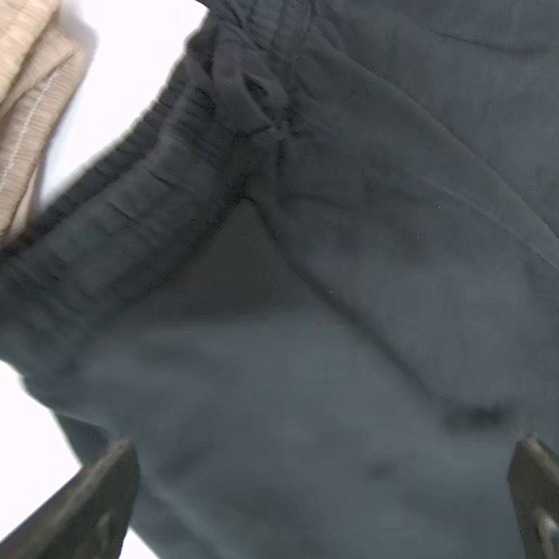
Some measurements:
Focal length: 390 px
### Which direction and how far sideways to align the fingertips with the black shorts located at [460, 212]? Report lengths in centimetres.
right by 7.7 centimeters

### In the direction the gripper is pointing, how far off is the black shorts located at [460, 212]? Report lengths in centimetres.
13.1 centimeters

### Need the vertical delta between the gripper's pointing axis and the black shorts located at [460, 212] in gripper coordinates. Report lengths in centimetres.
up by 0.3 centimeters

